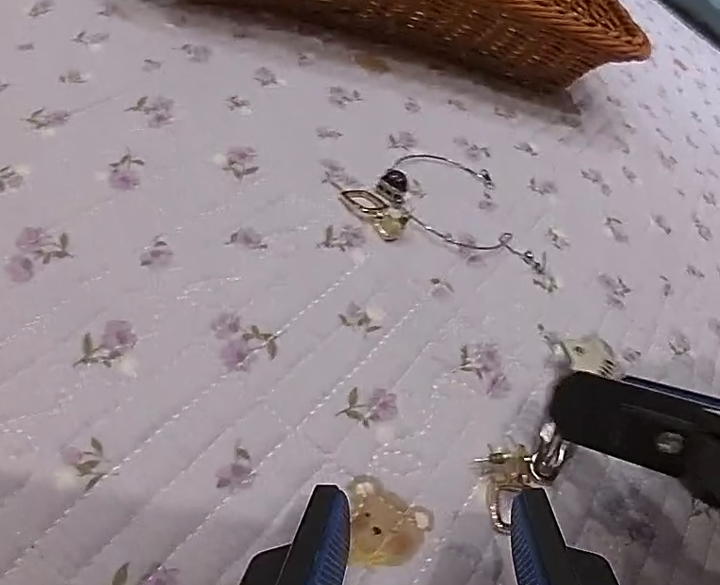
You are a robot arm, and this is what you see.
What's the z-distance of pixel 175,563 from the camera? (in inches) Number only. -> 4.2
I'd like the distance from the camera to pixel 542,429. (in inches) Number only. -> 6.3
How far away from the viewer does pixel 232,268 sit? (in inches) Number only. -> 6.4
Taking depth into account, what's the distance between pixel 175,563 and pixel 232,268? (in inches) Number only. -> 3.3
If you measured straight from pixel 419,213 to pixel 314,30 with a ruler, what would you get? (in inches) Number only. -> 5.5
